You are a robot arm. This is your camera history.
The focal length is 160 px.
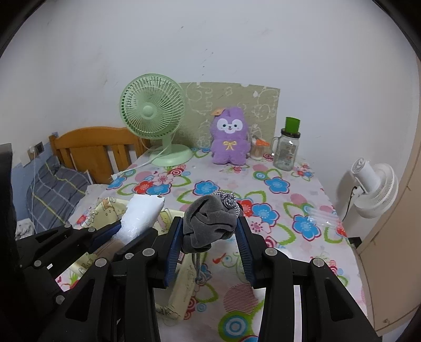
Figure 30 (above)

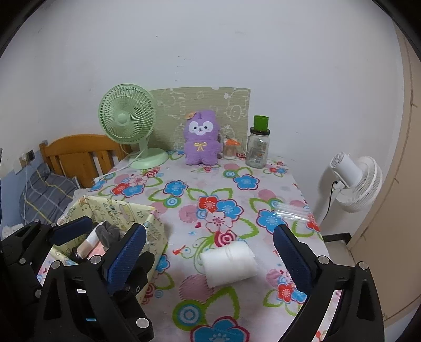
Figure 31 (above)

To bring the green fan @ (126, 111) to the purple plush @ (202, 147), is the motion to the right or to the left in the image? Right
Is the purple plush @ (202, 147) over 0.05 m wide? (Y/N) Y
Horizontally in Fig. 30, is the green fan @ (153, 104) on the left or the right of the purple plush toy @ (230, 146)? Left
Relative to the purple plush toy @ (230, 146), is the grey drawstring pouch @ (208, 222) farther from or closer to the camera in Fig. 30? Closer
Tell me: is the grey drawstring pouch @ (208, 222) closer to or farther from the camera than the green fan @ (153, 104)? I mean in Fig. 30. Closer
